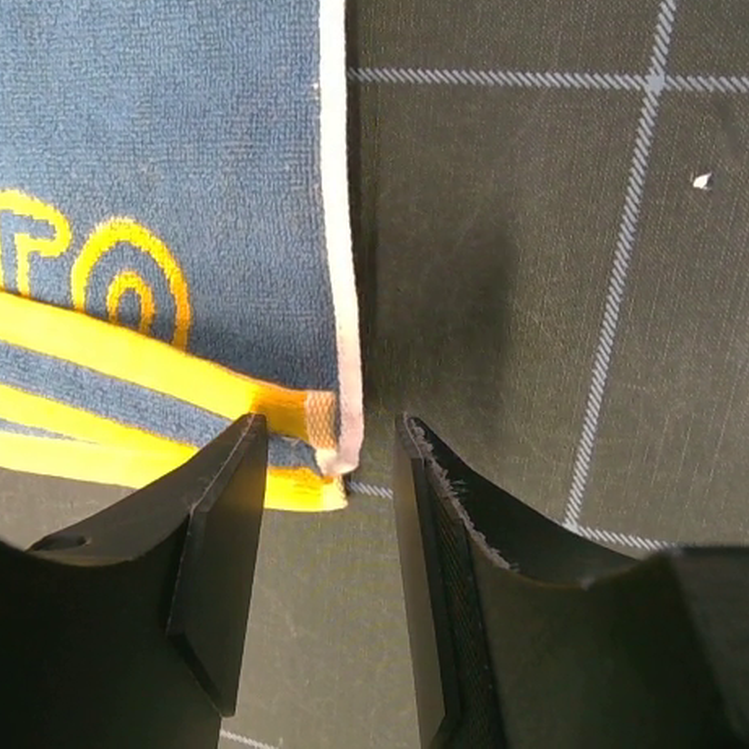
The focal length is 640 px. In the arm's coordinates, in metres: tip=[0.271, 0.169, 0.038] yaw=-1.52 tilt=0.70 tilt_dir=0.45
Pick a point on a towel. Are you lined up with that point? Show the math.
Towel: pixel (85, 228)
Going straight down, the gripper lands at: (350, 411)
Offset right in the image ≈ -0.074 m
Offset up in the image ≈ 0.046 m
Image right, in the arm's axes = (cos(yaw), sin(yaw)) = (cos(-1.52), sin(-1.52)) = (0.051, -0.999)
Image up, in the arm's axes = (-sin(yaw), cos(yaw)) = (0.999, 0.051)
Move = offset right × image right + offset up × image up = -0.074 × (0.051, -0.999) + 0.046 × (0.999, 0.051) = (0.042, 0.076) m
New position = tip + move = (0.271, 0.169) + (0.042, 0.076) = (0.313, 0.245) m
Distance to move = √(0.042² + 0.076²) = 0.087 m
Lined up (within 0.02 m)? 0.087 ≥ 0.02, so no
